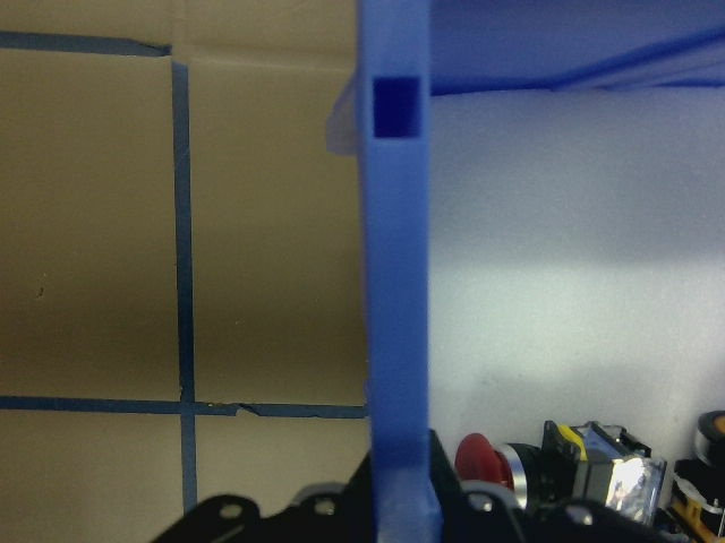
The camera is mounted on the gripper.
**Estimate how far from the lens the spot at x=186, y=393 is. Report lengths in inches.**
14.6 in

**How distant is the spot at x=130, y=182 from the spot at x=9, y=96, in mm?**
89 mm

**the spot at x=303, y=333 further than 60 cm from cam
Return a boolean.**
false

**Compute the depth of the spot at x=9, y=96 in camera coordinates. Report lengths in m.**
0.327 m

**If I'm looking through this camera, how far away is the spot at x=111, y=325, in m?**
0.360 m

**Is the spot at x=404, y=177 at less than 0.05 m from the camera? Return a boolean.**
false

